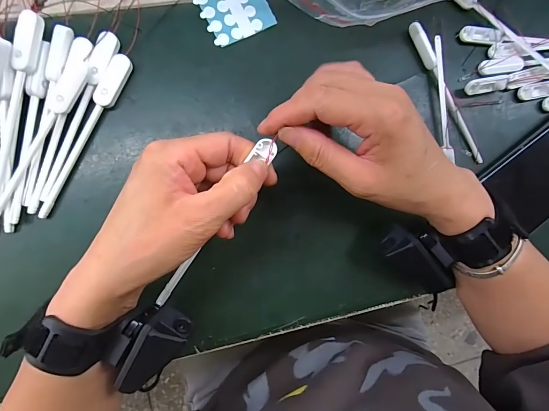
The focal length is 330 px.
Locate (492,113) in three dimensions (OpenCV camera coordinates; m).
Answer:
(0.216, -0.091, 0.314)

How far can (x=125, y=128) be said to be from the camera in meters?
0.290

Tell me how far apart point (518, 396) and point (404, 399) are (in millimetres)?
85

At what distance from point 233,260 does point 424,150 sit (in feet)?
0.585

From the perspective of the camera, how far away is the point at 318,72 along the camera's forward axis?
0.212 meters

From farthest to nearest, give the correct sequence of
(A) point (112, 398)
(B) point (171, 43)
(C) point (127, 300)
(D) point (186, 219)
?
(B) point (171, 43) → (A) point (112, 398) → (C) point (127, 300) → (D) point (186, 219)

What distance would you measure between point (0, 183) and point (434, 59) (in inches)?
14.95

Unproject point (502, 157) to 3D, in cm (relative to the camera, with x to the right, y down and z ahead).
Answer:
(22.1, -4.6, 30.7)

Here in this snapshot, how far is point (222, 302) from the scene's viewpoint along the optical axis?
0.952 feet

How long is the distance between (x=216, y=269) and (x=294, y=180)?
10.2 centimetres

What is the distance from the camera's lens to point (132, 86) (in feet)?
0.950

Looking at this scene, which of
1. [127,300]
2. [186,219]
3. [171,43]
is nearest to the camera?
[186,219]

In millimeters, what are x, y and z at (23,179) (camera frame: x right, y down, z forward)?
(-197, -21, 275)

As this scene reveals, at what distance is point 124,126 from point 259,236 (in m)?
0.147

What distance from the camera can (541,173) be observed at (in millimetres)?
303

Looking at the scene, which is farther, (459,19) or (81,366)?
(459,19)

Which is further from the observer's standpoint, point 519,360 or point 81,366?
point 519,360

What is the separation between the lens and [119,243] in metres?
0.188

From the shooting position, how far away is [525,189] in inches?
11.79

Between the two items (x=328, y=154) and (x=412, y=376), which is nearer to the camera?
(x=328, y=154)

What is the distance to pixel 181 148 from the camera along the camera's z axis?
0.660 ft

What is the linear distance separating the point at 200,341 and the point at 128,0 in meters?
0.293

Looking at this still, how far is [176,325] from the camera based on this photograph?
0.223 meters
